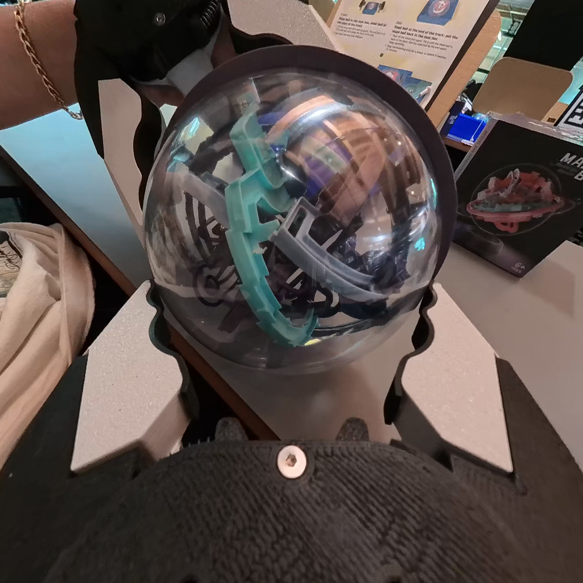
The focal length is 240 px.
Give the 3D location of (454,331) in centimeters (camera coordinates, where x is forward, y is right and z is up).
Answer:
(8.8, 5.9, -1.4)

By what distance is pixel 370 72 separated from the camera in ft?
0.299

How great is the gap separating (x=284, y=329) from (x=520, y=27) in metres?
1.875

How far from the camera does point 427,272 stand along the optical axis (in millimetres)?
107

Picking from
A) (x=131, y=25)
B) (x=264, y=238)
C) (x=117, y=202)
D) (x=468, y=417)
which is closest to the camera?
(x=468, y=417)

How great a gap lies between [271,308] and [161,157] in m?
0.079

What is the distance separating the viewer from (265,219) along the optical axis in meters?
0.087

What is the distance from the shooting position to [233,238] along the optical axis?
0.278ft

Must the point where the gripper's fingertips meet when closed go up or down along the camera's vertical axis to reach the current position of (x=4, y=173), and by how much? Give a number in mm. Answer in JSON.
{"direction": "up", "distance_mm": 149}

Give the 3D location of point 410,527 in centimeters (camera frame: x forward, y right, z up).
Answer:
(4.1, 2.0, -4.0)

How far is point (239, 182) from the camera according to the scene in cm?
8.5

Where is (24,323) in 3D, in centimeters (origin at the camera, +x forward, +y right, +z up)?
(19.5, -21.3, -2.5)

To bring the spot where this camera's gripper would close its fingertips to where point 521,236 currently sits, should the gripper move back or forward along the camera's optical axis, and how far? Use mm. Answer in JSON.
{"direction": "forward", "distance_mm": 203}

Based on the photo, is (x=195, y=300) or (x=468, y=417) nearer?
(x=468, y=417)

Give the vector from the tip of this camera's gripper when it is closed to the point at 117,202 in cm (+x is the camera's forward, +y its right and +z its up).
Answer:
(13.4, -20.4, 9.0)

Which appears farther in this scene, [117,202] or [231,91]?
[117,202]

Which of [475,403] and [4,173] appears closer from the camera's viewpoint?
[475,403]

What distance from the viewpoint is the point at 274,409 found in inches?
6.46

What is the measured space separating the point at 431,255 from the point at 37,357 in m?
0.281

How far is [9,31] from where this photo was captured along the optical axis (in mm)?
187

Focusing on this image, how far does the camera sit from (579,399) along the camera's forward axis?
0.760ft

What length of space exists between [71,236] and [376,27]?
66.8 centimetres

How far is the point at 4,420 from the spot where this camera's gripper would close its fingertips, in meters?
0.217

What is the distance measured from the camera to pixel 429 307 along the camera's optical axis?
100mm

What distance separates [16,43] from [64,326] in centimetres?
22.4

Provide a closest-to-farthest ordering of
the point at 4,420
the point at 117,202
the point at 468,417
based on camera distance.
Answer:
the point at 468,417
the point at 4,420
the point at 117,202

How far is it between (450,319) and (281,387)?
4.79 inches
